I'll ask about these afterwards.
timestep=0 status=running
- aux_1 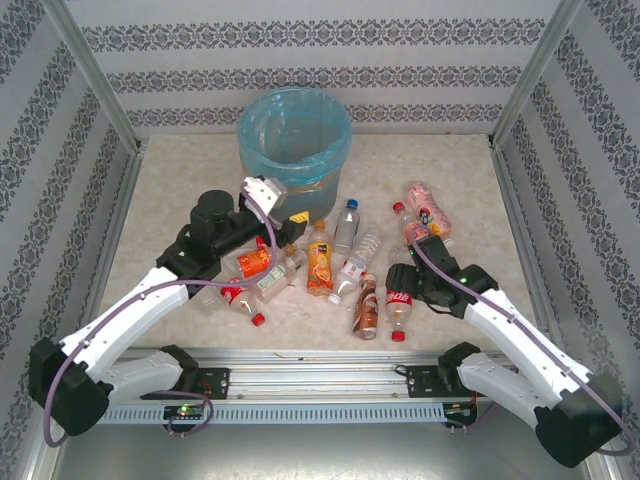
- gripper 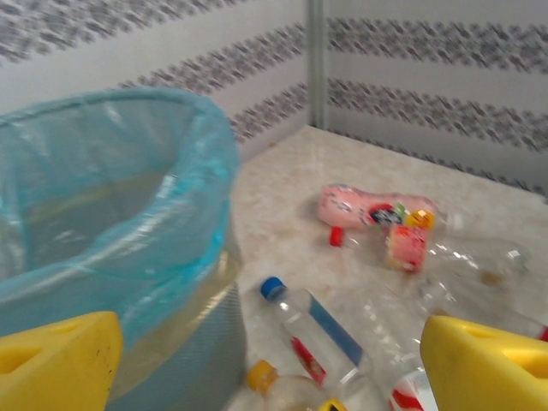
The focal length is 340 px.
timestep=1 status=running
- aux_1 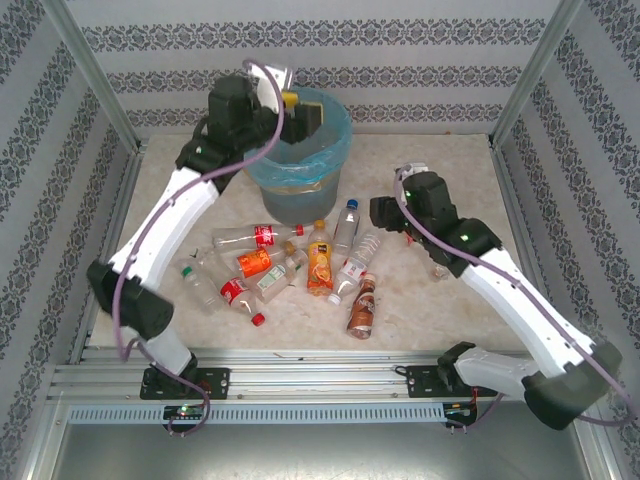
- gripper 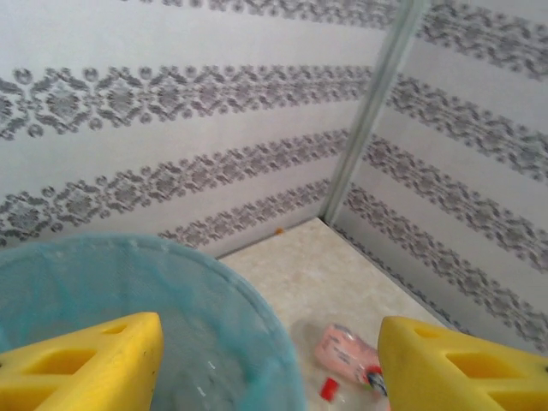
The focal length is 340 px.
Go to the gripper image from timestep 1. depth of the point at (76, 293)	30.0 cm
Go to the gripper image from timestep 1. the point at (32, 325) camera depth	27.6 cm
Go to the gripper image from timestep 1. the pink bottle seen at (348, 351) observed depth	50.5 cm
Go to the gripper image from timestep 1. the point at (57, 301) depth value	29.0 cm
